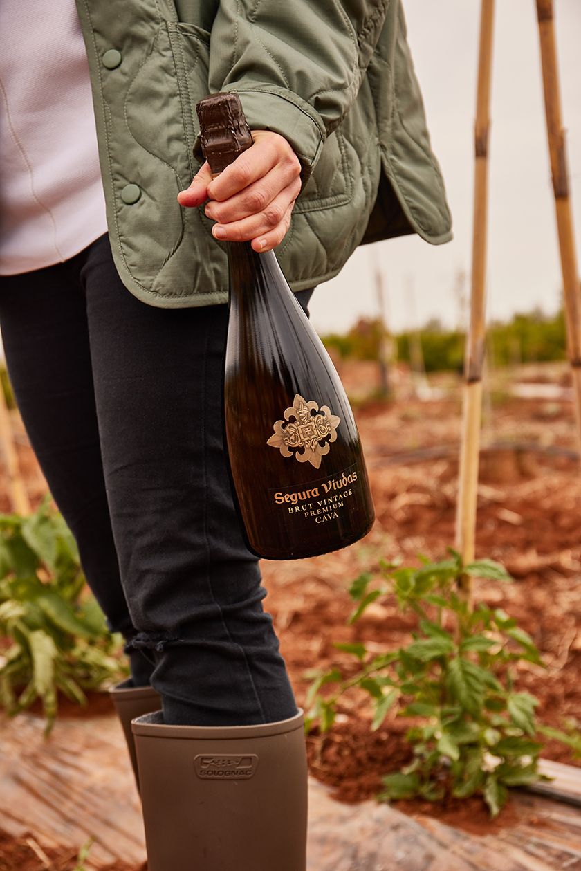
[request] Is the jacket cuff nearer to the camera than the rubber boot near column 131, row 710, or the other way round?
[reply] the jacket cuff
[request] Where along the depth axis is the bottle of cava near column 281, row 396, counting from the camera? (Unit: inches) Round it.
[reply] about 28 in
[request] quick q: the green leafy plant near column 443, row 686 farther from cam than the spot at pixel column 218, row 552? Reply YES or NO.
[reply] YES
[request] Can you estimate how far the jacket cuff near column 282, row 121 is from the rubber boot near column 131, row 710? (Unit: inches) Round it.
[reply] about 20 in
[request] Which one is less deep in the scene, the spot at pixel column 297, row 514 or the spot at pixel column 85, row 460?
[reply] the spot at pixel column 297, row 514
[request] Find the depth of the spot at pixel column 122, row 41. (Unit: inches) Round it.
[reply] about 28 in
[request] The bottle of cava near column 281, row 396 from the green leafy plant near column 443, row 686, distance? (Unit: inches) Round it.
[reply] about 18 in
